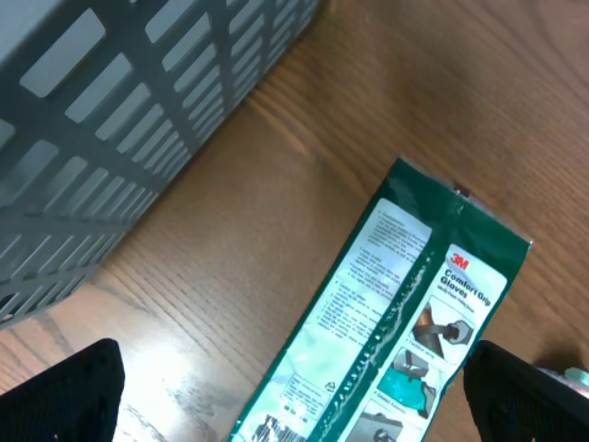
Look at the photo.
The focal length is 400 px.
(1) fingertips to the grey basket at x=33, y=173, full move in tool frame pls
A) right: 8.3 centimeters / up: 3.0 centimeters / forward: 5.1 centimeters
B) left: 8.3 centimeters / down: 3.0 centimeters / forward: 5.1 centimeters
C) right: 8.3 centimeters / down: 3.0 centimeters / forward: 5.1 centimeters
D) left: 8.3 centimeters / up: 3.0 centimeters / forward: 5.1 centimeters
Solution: D
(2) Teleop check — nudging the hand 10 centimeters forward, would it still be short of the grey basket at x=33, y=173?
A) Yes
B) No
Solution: B
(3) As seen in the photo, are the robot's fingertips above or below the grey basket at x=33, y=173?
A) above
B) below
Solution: B
